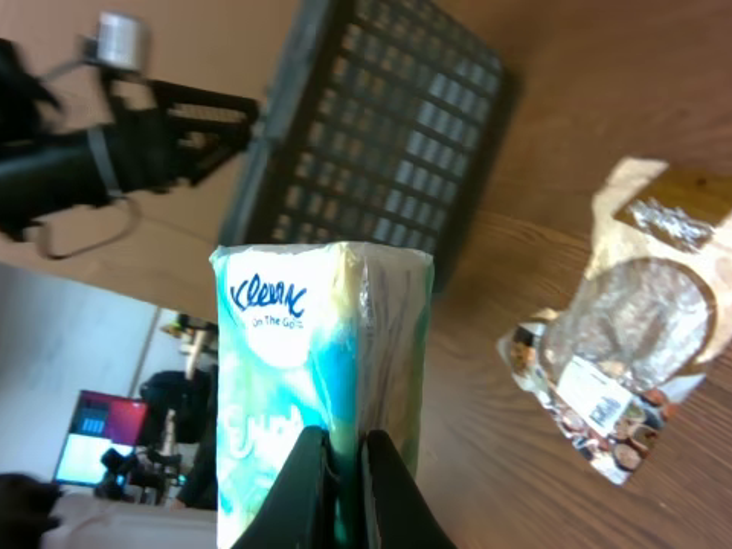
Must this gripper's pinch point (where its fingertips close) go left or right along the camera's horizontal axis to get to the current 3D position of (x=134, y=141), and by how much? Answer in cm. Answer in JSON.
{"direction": "left", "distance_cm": 16.8}

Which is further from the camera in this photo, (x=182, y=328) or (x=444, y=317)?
(x=182, y=328)

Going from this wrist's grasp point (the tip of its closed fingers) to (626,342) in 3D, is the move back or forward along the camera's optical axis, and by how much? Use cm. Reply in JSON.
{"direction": "forward", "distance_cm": 26.8}

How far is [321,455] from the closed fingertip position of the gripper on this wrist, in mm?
17

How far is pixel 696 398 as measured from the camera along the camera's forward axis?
33.2cm

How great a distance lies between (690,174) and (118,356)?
168.57 inches

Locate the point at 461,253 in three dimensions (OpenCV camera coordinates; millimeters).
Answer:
(124, -27, 648)

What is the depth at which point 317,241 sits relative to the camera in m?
0.563

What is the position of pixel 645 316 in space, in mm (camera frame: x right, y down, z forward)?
(201, 30, 356)

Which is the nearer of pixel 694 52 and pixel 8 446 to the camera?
pixel 694 52

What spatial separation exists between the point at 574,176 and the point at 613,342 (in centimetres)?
20.2

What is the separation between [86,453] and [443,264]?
258.6cm

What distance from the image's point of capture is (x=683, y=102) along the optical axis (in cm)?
41.0

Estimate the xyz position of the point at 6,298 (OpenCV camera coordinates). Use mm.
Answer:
(-2702, 178, 3659)

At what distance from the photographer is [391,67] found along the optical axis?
55.2cm

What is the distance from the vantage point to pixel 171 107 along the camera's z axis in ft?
1.138

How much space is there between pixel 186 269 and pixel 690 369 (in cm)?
77.7

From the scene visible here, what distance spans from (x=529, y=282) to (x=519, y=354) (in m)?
0.106

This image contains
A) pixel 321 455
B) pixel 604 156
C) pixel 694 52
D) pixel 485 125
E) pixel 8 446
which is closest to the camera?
pixel 321 455

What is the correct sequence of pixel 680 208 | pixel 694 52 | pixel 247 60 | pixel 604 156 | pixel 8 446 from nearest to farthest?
pixel 680 208
pixel 694 52
pixel 604 156
pixel 247 60
pixel 8 446

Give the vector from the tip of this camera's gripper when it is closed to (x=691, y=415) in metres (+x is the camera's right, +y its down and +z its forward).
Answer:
(0.219, 0.060, 0.237)

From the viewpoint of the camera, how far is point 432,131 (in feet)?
1.931

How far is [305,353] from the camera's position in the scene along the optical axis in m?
0.095

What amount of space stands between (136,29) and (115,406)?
279.3cm

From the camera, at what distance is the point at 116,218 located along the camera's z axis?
82.9 centimetres

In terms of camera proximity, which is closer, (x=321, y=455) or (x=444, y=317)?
(x=321, y=455)

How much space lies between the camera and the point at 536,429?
44.7 centimetres
